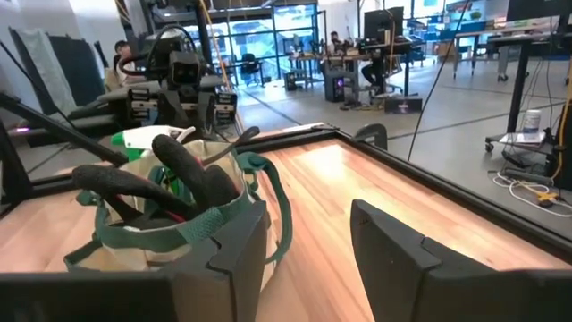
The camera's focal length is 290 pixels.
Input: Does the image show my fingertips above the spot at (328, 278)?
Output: Yes.
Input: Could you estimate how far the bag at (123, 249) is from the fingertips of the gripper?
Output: It's 13.5 cm.
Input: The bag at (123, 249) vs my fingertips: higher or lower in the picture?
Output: In the picture, the bag at (123, 249) appears lower than the fingertips.
